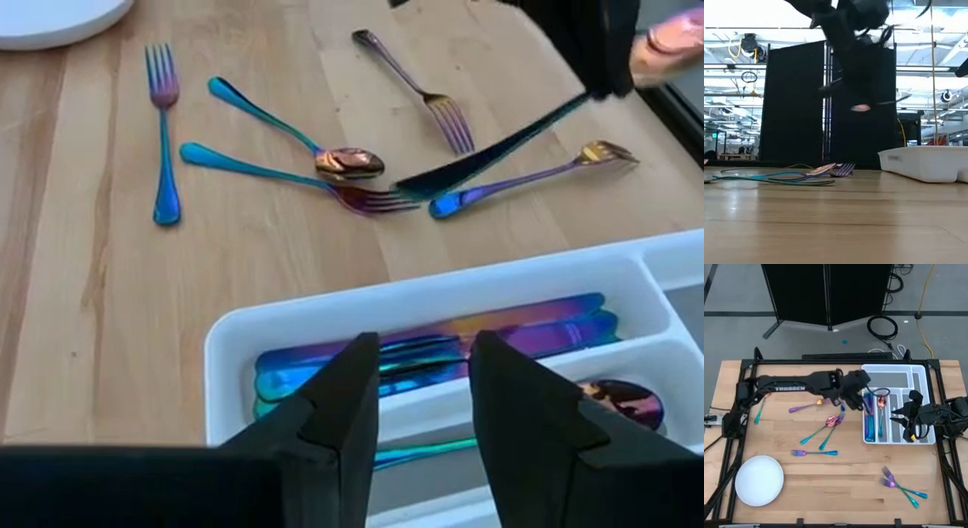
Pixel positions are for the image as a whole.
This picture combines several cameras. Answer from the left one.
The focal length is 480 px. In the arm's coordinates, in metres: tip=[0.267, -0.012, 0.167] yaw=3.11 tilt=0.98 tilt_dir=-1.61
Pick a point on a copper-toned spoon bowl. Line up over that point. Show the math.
Copper-toned spoon bowl: at (624, 399)
Going straight down, the gripper lands at: (397, 493)
Offset right in the picture ~ 0.126 m
Offset up in the picture ~ 0.044 m
Picture right, in the arm's axes = (cos(yaw), sin(yaw)) = (cos(3.11), sin(3.11)) = (-1.000, 0.032)
Picture up, in the arm's axes = (-sin(yaw), cos(yaw)) = (-0.032, -1.000)
Move = offset right * picture right + offset up * picture up = 0.126 * (-1.000, 0.032) + 0.044 * (-0.032, -1.000) = (-0.127, -0.040) m
New position = tip + move = (0.267, -0.012) + (-0.127, -0.040) = (0.140, -0.052) m
Length of the move = sqrt((-0.127)**2 + (-0.040)**2) = 0.133 m
Already lined up (within 0.02 m)? 0.133 >= 0.02, so no
